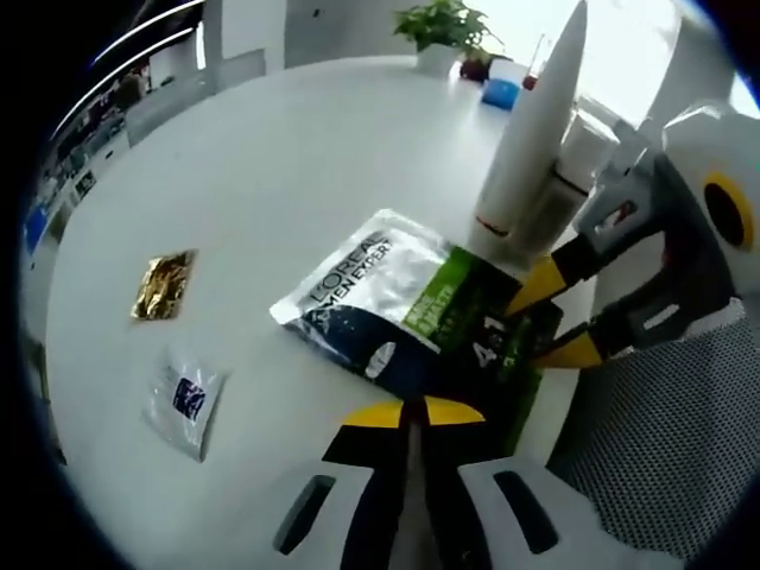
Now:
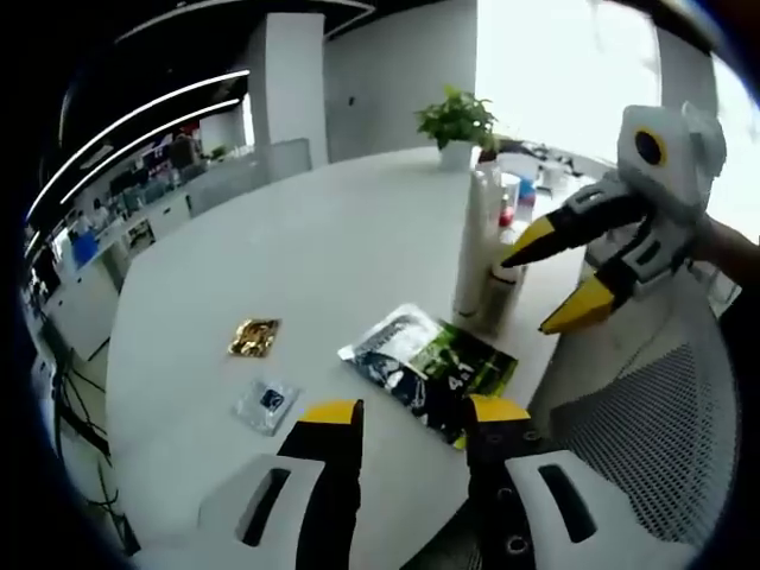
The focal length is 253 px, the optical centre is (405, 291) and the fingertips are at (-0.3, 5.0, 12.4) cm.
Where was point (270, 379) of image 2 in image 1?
[182, 359]
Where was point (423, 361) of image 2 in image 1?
[426, 318]
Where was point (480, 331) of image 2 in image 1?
[508, 260]
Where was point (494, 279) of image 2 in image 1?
[558, 181]
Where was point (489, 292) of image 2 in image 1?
[544, 200]
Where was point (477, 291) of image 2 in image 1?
[526, 197]
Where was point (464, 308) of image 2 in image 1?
[499, 219]
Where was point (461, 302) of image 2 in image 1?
[495, 207]
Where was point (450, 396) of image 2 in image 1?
[477, 376]
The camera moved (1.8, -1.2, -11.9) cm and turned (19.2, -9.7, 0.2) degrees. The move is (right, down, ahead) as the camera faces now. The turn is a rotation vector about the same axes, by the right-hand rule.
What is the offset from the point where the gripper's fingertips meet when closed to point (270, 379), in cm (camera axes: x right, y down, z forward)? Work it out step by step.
Same point in image 1: (182, 359)
Lens distortion: noticeable, but triangulation still works here
Without the rotation = (182, 359) rotated by (-19.2, 9.7, -0.2) degrees = (223, 447)
Shift in y = 447 - 379 = 68 px
Pixels from centre = 447 - 291 = 156 px
Depth = (focal length × move down - pixels from centre × move ahead) / shift = (253 × (-1.2) - 156 × (-11.9)) / 68 = (-303.6 - (-1856.4)) / 68 = 1552.8 / 68 = 22.8 cm
Right of the camera ≈ -14.3 cm
Down from the camera ≈ 9.3 cm
From the fingertips = (right, down, depth) - fingertips = (-14.3, 9.3, 22.8) - (-0.3, 5.0, 12.4) = (-14.0, 4.3, 10.4) cm
Between the fingers? no
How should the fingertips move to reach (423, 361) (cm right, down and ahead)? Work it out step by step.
Same point in image 1: (426, 318)
Lens distortion: small
Without the rotation = (426, 318) rotated by (-19.2, 9.7, -0.2) degrees = (475, 413)
Shift in x = 475 - 423 = 52 px
Pixels from centre = 475 - 405 = 70 px
Depth = (focal length × move right - pixels from centre × move ahead) / shift = (253 × 1.8 - 70 × (-11.9)) / 52 = (455.4 - (-833)) / 52 = 1288.4 / 52 = 24.8 cm
Right of the camera ≈ 1.8 cm
Down from the camera ≈ 7.1 cm
From the fingertips = (right, down, depth) - fingertips = (1.8, 7.1, 24.8) - (-0.3, 5.0, 12.4) = (2.1, 2.1, 12.4) cm
Between the fingers? no
